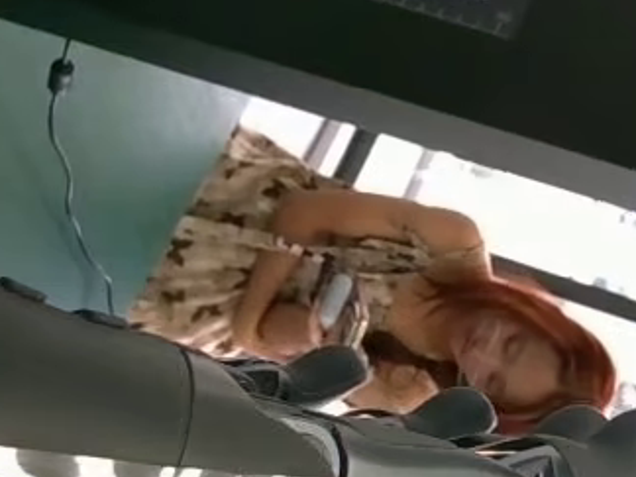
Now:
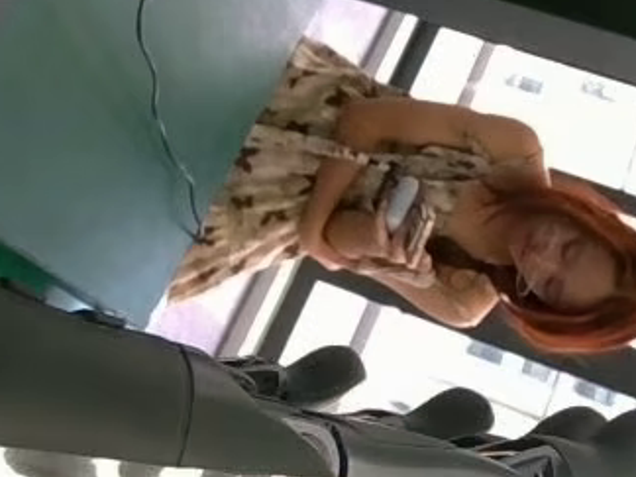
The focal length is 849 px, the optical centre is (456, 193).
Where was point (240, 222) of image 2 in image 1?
[170, 318]
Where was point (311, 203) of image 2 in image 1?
[246, 296]
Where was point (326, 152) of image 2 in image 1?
[263, 244]
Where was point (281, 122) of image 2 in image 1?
[215, 214]
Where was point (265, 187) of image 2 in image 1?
[198, 280]
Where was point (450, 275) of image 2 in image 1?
[389, 371]
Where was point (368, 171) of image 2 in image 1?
[305, 263]
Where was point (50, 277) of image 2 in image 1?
out of view
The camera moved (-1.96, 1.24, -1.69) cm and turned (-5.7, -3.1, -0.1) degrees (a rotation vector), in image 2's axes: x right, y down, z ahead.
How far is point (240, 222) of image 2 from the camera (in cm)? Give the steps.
In image 1: (170, 318)
Lens distortion: small
Corrected for the turn = (170, 318) rotated by (5.7, 3.1, 0.1) degrees = (223, 231)
Disparity in x = 223 - 240 = -17 px
Pixels from centre = 223 - 456 = -233 px
Depth = (focal length × move right - pixels from centre × move ahead) / disparity = (849 × (-1.96) - (-233) × (-1.69)) / (-17) = (-1664.04 - 393.77) / (-17) = -2057.81 / (-17) = 121.0 cm
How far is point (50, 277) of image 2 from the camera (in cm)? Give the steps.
In image 1: out of view, so can't triangulate
Estimated depth ≈ 63.6 cm
